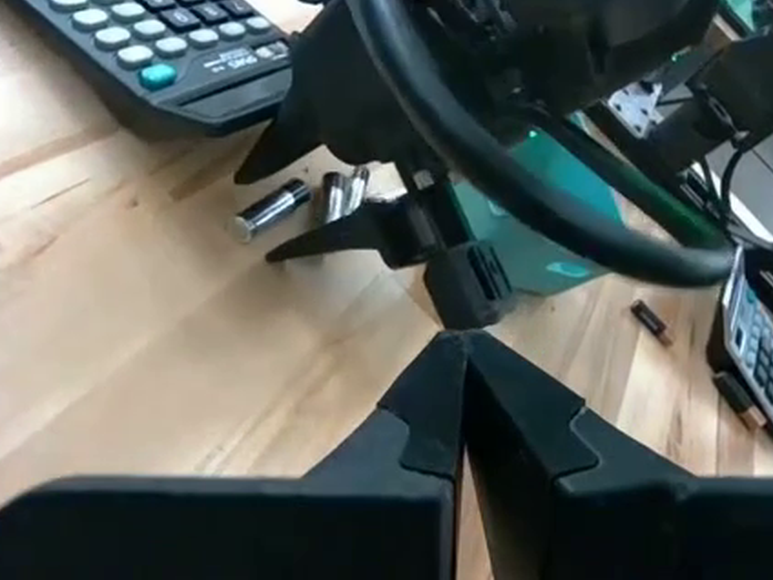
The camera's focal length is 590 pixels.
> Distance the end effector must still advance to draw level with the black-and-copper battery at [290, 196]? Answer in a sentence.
The forward offset of the black-and-copper battery at [290, 196] from the gripper's fingertips along the gripper's pointing direction is 7.9 inches.
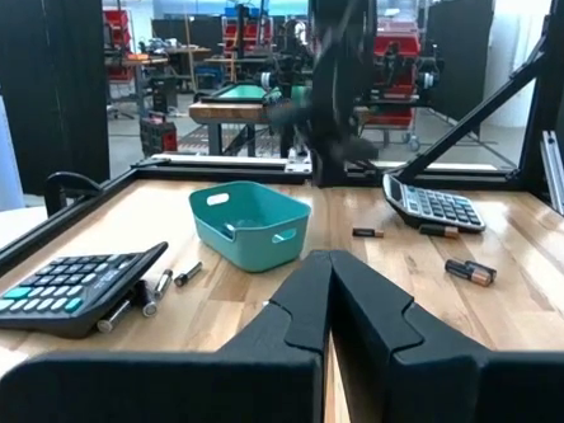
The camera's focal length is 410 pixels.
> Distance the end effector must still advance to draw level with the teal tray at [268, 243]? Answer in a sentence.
The forward offset of the teal tray at [268, 243] from the gripper's fingertips along the gripper's pointing direction is 12.5 inches.
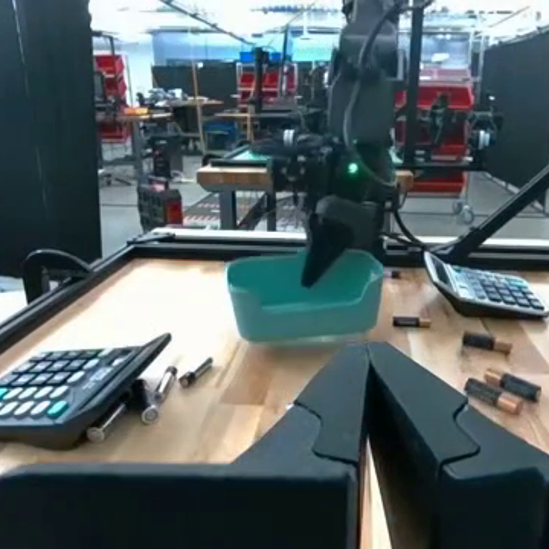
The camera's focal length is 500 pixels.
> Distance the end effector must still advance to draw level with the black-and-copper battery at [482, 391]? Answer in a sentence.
The forward offset of the black-and-copper battery at [482, 391] from the gripper's fingertips along the gripper's pointing direction is 10.7 inches.
